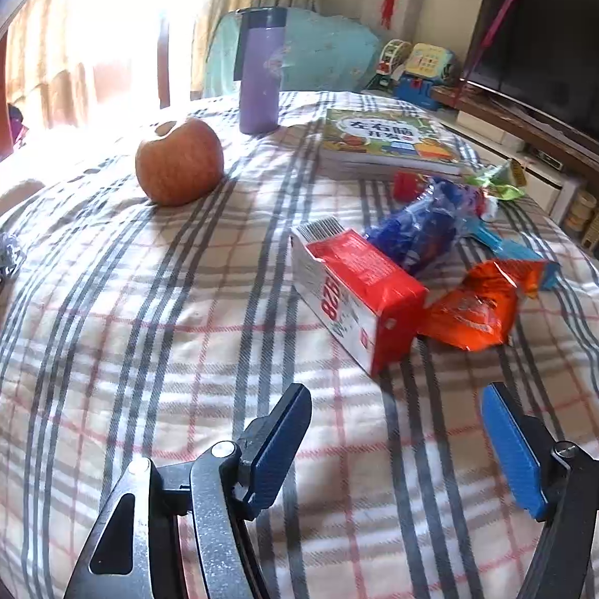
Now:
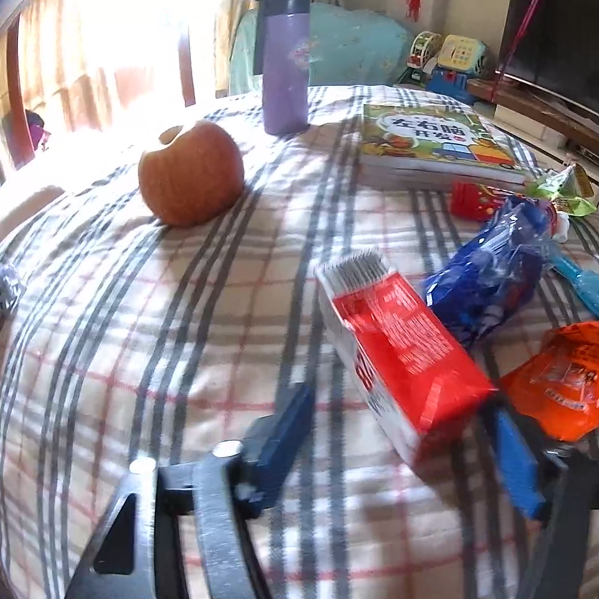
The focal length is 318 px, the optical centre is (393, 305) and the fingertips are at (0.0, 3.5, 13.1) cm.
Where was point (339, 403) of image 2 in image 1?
[293, 325]
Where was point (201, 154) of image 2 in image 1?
[191, 145]
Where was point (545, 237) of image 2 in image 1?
[465, 209]
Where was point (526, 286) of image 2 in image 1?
[442, 242]
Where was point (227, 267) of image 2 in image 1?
[210, 233]
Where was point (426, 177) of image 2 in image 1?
[374, 169]
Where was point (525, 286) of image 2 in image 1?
[440, 241]
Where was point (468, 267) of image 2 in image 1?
[392, 223]
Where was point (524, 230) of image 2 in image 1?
[440, 199]
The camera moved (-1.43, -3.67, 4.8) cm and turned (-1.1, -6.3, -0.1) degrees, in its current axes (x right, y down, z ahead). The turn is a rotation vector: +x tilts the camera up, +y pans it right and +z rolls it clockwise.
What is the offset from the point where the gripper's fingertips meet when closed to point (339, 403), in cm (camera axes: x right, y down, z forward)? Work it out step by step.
Same point in image 1: (293, 325)
Lens distortion: small
Corrected for the turn = (293, 325) rotated by (1.1, 6.3, 0.1) degrees = (330, 318)
Disparity in y = 318 - 403 = -85 px
Pixels from centre = 318 - 305 = 13 px
Depth = (focal length × move down - pixels from centre × move ahead) / disparity = (318 × (-3.67) - 13 × 4.8) / (-85) = (-1167.06 - 62.4) / (-85) = -1229.46 / (-85) = 14.5 cm
Right of the camera ≈ -2.6 cm
Down from the camera ≈ 4.6 cm
Offset = (right, down, depth) - fingertips = (-2.6, 4.6, 14.5) - (0.0, 3.5, 13.1) = (-2.6, 1.1, 1.4) cm
Is that point where the fingertips would close? maybe
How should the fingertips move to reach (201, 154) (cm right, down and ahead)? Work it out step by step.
Same point in image 1: (191, 145)
Lens distortion: too large to triangulate
Depth ≈ 18.3 cm
Right of the camera ≈ -14.2 cm
Down from the camera ≈ -11.1 cm
Offset = (right, down, depth) - fingertips = (-14.2, -11.1, 18.3) - (0.0, 3.5, 13.1) = (-14.2, -14.6, 5.2) cm
Is that point where the fingertips would close? no
